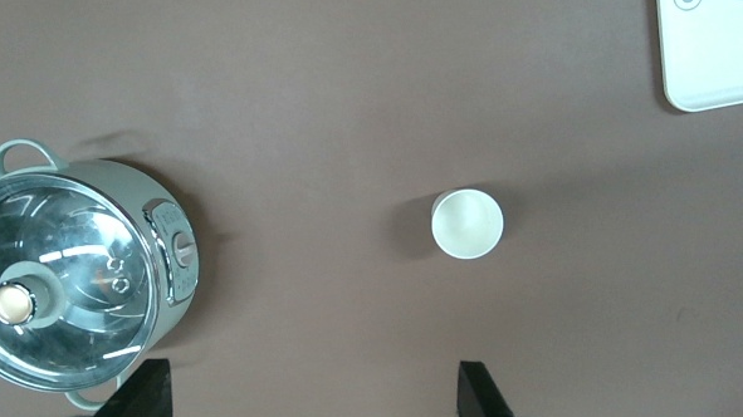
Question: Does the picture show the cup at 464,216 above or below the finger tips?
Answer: In the picture, the cup at 464,216 is above the finger tips.

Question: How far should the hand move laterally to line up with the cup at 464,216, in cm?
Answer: Maybe 14.3 cm to the right.

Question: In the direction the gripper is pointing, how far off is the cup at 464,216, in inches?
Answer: Close to 15.0 in.

